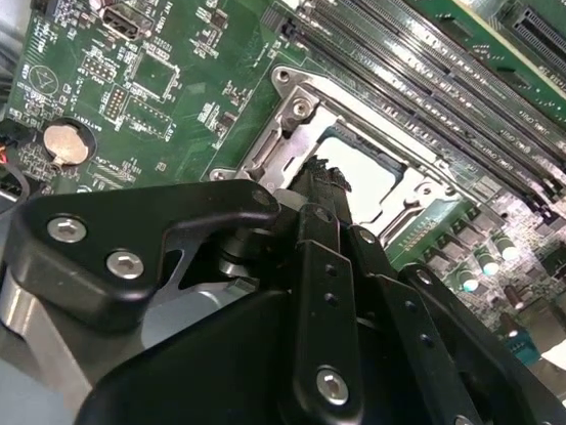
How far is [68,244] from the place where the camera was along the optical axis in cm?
6.8

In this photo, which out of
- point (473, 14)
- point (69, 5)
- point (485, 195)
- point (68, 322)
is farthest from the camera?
point (485, 195)

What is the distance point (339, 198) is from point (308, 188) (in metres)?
0.01

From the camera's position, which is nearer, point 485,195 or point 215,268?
point 215,268

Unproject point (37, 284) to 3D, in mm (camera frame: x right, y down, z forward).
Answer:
(-41, 12, 68)

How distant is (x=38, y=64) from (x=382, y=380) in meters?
0.18

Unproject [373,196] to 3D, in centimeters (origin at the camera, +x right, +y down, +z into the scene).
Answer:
(4.1, -0.8, 18.6)

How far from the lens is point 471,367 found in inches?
3.73

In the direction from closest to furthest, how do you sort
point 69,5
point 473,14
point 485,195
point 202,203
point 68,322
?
1. point 68,322
2. point 202,203
3. point 473,14
4. point 69,5
5. point 485,195

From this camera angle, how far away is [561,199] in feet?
0.57

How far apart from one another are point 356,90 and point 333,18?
3.0 cm

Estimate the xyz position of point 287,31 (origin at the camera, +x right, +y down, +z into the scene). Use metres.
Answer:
(0.001, -0.064, 0.143)

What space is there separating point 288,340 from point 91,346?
0.03 metres

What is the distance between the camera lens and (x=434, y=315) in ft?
0.35

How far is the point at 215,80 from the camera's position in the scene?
16.9 cm

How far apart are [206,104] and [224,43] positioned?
2.7cm

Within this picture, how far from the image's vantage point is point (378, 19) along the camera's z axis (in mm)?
150

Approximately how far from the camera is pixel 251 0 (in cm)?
15.2

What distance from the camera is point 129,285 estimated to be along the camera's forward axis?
6.7 cm

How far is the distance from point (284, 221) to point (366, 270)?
0.089 ft

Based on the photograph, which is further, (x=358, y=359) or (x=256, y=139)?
(x=256, y=139)

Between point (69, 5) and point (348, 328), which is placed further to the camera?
point (69, 5)

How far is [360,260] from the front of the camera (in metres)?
0.11
